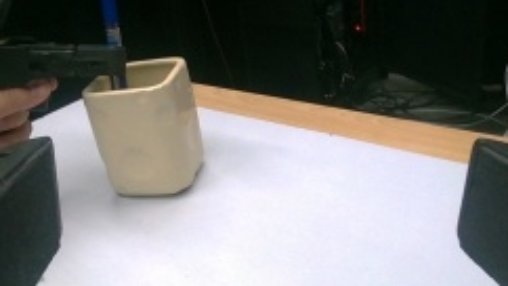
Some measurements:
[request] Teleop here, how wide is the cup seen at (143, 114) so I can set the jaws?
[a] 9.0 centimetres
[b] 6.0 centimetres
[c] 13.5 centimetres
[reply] a
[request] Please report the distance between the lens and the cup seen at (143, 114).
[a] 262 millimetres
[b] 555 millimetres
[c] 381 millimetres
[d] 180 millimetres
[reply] c
